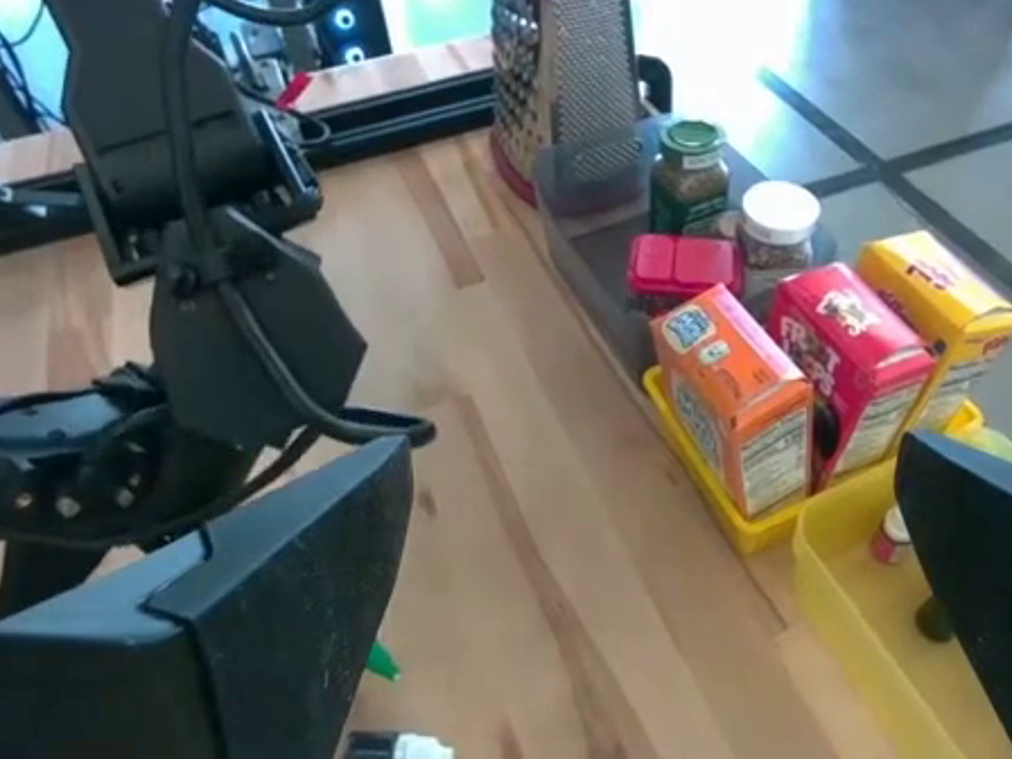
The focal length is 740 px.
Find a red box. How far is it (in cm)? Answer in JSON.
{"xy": [866, 362], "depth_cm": 32.8}
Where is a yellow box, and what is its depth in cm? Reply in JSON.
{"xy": [965, 321], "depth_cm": 33.6}
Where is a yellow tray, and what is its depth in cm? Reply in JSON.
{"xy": [755, 534], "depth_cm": 35.9}
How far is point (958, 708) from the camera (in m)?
0.346
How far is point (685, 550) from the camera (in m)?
0.404
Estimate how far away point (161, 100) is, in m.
0.280
